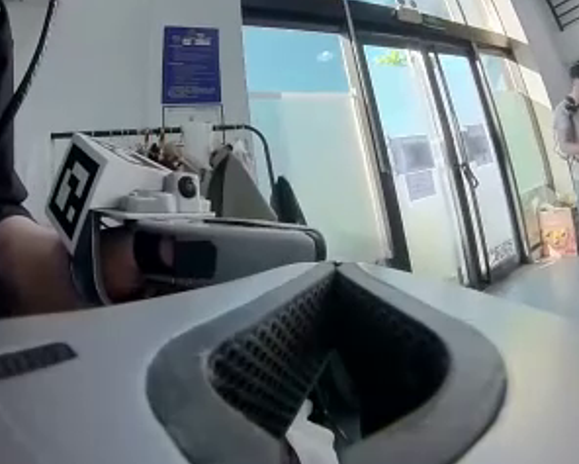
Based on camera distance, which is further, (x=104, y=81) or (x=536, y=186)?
(x=536, y=186)

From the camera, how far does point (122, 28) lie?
1.257m

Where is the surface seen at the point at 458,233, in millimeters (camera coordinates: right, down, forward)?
(1469, 94, 2413)

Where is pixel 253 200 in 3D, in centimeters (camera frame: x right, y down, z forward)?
(-12.8, -10.7, 105.9)

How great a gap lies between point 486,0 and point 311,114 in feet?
11.530

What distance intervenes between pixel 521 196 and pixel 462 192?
3.476 feet

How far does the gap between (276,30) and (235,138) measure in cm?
123.6

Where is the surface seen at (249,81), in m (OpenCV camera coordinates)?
(-0.308, -1.013, 1.862)

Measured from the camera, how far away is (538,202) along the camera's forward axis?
2.799 m

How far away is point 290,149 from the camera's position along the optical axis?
1.976 m

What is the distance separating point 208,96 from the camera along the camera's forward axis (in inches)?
56.12

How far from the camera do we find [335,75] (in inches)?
80.74

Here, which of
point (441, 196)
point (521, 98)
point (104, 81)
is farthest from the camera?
point (521, 98)

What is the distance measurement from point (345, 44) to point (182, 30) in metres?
1.340

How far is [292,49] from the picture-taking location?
1.938 m

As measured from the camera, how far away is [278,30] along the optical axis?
189.2 cm

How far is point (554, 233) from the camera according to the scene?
2507 millimetres

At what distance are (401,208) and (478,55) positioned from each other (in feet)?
6.890

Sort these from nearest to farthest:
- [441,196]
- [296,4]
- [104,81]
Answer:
[104,81]
[296,4]
[441,196]

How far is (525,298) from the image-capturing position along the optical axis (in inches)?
81.49

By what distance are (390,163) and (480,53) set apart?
2063 mm

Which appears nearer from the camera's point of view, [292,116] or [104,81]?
[104,81]

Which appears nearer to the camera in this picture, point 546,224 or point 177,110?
point 177,110
